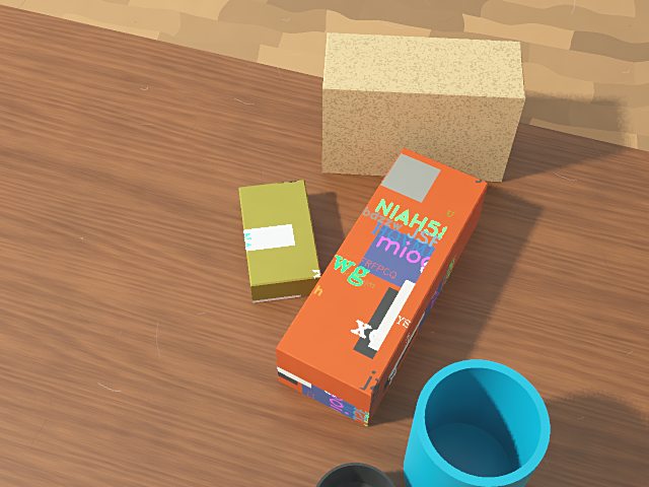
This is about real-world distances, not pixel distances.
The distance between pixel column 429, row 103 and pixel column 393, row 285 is 111 millimeters.
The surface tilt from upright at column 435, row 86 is 89°.
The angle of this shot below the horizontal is 57°.
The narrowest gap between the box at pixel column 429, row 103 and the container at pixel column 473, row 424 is 162 millimeters.
